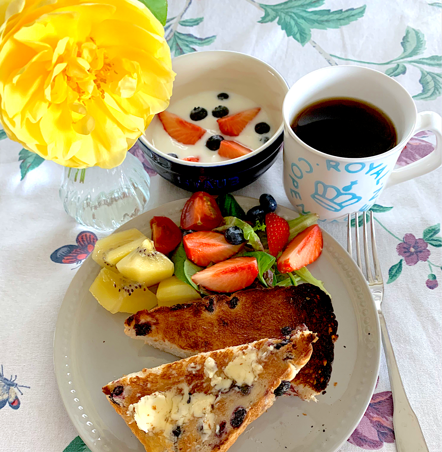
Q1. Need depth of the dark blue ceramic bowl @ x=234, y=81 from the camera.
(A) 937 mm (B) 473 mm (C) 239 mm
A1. B

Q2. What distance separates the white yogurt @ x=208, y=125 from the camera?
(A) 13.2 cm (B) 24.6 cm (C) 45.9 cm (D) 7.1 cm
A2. C

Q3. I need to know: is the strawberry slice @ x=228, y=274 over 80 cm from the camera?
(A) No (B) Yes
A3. A

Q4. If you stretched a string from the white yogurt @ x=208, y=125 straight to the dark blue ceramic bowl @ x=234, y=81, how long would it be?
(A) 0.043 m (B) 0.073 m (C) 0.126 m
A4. A

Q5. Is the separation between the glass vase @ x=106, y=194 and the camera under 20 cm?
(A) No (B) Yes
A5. A

